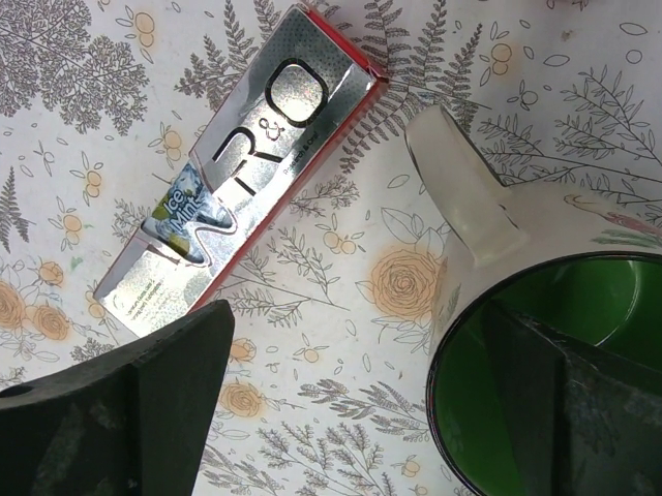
[request] What distance separates the toothpaste box at (238, 177) from the camera?
[reply] 0.206 m
[request] Of the point at (375, 425) and the mug at (630, 300), which is a longer way from the camera?
[reply] the point at (375, 425)
[request] which one is more distant the point at (330, 191) or the point at (308, 31)
[reply] the point at (330, 191)
[request] how far away is the point at (202, 324) from the camera in this shot
[reply] 0.123 m
[request] Using depth, how far is the mug at (630, 300) from the point at (265, 299)?
[reply] 0.198 m
[request] For the log: distance between the point at (202, 324) and the point at (374, 257)?
[reply] 0.138 m
[request] what is distance of the point at (312, 332) to the camera
[reply] 0.272 m
[request] the depth at the point at (374, 257)?
[reply] 0.247 m
